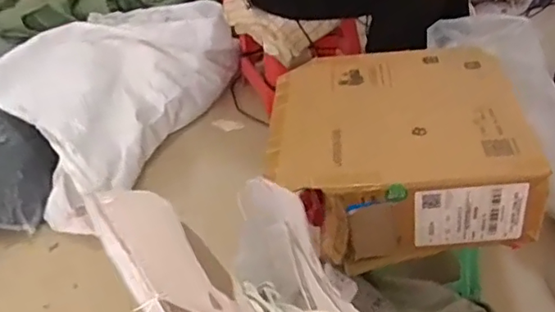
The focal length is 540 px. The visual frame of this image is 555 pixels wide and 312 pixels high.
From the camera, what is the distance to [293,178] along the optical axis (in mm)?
712

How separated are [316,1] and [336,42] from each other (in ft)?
0.990

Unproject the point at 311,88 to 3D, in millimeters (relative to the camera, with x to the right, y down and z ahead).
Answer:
(61, -112, 912)

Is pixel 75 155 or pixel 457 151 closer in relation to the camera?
pixel 457 151

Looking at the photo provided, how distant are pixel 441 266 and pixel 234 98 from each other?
0.894 metres

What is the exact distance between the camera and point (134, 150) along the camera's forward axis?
129.3 centimetres

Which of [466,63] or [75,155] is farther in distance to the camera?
[75,155]

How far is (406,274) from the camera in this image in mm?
899

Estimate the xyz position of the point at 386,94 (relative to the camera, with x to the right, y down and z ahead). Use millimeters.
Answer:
(179, -99, 862)

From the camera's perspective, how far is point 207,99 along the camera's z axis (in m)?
1.540

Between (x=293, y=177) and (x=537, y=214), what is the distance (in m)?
0.339

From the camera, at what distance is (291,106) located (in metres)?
0.880

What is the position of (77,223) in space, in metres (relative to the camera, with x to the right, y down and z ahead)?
(-0.408, 0.146, 1.227)

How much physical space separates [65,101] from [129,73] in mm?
172

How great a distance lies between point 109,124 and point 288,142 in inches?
24.95

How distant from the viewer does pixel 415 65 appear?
36.73 inches

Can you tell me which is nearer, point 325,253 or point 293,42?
point 325,253

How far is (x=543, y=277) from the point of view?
0.916 meters

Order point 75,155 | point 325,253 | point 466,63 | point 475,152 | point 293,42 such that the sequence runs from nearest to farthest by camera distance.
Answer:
point 475,152, point 325,253, point 466,63, point 75,155, point 293,42

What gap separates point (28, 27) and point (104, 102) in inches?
13.97

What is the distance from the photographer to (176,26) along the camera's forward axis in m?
1.504

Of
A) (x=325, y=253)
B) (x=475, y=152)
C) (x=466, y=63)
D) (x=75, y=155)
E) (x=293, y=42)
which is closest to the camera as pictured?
(x=475, y=152)

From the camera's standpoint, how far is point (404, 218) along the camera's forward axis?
71.2cm
